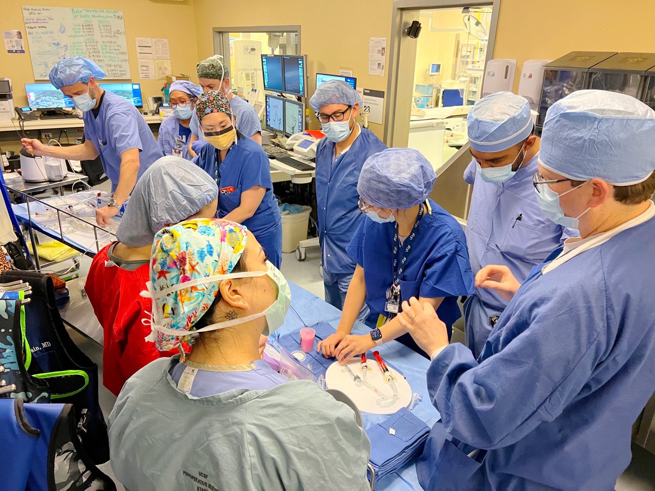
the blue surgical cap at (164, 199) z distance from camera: 1.94 m
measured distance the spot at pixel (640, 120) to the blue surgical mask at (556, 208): 0.27 m
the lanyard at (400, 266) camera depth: 2.01 m
